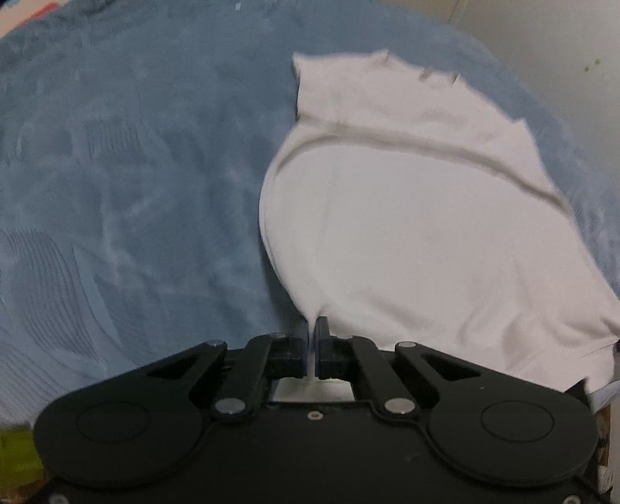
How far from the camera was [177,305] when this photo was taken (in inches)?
7.46

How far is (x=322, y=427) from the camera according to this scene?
5.7 centimetres

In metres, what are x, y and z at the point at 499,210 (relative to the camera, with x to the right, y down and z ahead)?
(0.219, -0.054, 0.292)

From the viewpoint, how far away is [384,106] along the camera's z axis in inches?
13.93

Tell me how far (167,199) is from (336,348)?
0.193 meters

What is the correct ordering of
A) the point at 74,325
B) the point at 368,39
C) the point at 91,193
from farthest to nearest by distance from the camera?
the point at 368,39, the point at 91,193, the point at 74,325

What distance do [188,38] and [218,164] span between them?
1.345 ft

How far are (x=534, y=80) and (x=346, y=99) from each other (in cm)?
180.2

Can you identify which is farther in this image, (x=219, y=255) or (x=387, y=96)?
(x=387, y=96)

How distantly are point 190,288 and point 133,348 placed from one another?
64mm

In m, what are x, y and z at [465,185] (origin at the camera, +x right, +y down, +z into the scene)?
(0.175, -0.083, 0.299)

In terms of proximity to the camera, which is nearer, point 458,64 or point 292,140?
point 292,140

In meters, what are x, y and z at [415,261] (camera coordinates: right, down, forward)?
(0.079, 0.005, 0.221)

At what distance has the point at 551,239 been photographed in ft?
0.956

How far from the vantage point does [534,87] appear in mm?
1174

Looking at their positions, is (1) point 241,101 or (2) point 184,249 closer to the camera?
(2) point 184,249

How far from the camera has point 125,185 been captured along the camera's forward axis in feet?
0.724

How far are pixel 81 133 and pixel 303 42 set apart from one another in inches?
16.37

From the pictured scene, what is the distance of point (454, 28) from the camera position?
815mm

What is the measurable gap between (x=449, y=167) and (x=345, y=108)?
14.6 centimetres

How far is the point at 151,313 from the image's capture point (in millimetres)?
184

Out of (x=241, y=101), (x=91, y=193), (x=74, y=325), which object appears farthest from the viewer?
(x=241, y=101)

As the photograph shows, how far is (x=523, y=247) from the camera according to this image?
271mm
